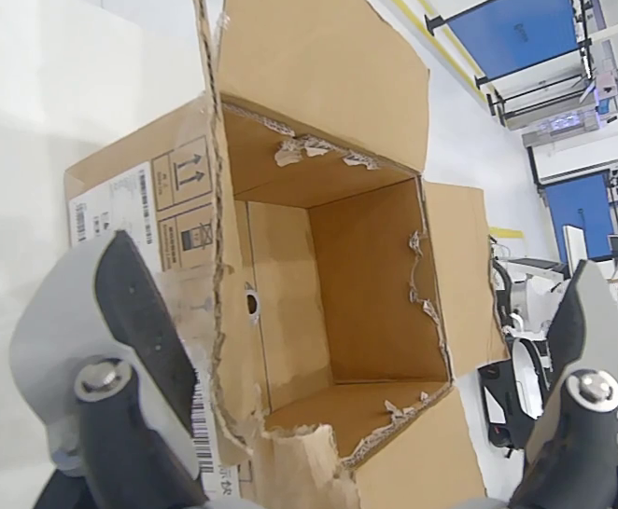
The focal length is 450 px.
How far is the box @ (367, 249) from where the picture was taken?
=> 0.517m
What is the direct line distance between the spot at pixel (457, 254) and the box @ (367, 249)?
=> 0.108m
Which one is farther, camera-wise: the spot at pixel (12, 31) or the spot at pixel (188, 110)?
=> the spot at pixel (12, 31)
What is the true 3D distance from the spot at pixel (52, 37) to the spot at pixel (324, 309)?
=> 0.379m
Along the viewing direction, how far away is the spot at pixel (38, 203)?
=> 0.329m
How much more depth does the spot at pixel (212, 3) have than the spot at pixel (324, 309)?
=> 0.886m
